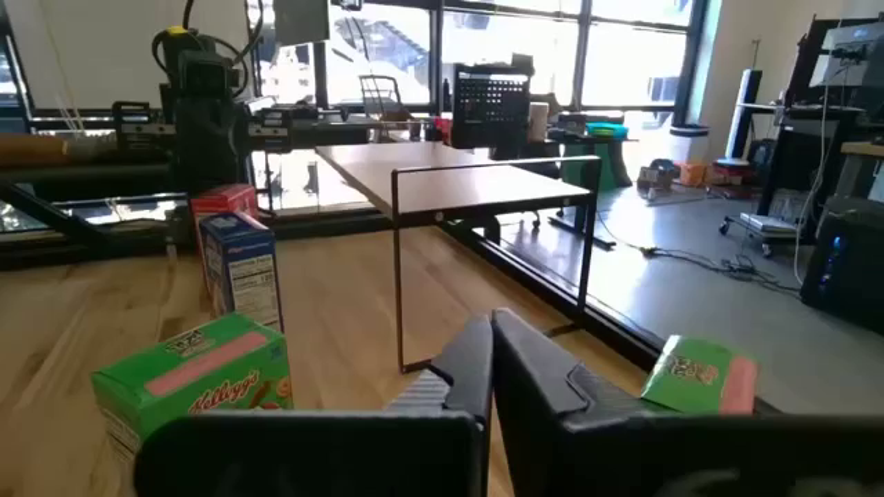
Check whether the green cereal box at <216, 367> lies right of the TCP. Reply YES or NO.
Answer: NO
